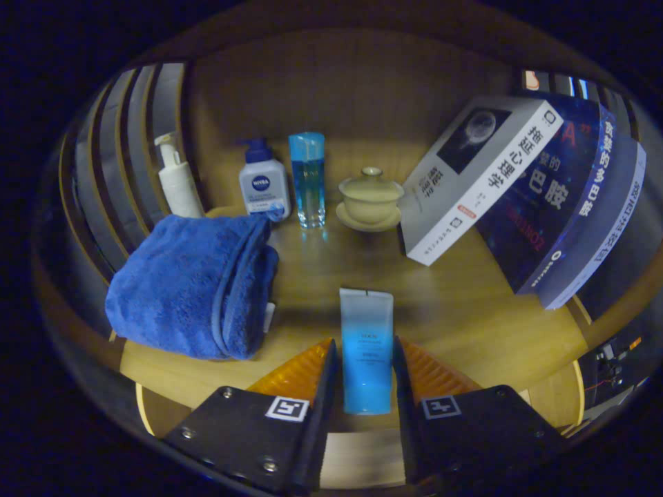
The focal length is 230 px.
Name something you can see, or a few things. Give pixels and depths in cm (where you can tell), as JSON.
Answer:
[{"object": "folded blue towel", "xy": [194, 287], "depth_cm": 15.0}, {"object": "wooden countertop", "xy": [474, 310], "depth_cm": 18.1}, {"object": "white pump bottle", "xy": [177, 181]}, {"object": "blue cap", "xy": [259, 151], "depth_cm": 24.5}, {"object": "blue tube", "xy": [367, 351], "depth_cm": 12.5}, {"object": "saucer", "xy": [364, 227], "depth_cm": 27.8}]

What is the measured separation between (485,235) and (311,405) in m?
0.315

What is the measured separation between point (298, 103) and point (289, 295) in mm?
284

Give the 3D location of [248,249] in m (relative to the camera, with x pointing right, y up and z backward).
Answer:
(-0.074, 0.000, -0.192)

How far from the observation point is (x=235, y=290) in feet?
0.515

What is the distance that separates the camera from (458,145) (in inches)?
8.53

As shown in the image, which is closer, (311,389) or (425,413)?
(425,413)

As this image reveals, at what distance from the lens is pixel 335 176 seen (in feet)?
1.099

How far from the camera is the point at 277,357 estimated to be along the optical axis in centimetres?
16.2

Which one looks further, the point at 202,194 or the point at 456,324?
the point at 202,194

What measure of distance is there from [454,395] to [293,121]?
358 millimetres

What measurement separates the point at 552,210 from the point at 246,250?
0.951 feet

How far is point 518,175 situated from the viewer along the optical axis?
5.62 inches

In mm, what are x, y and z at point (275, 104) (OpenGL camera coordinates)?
(-90, 230, -249)

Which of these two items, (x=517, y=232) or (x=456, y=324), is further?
(x=517, y=232)

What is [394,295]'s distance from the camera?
20.7 cm

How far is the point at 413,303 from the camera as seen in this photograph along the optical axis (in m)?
0.198

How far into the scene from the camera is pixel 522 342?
0.139 meters
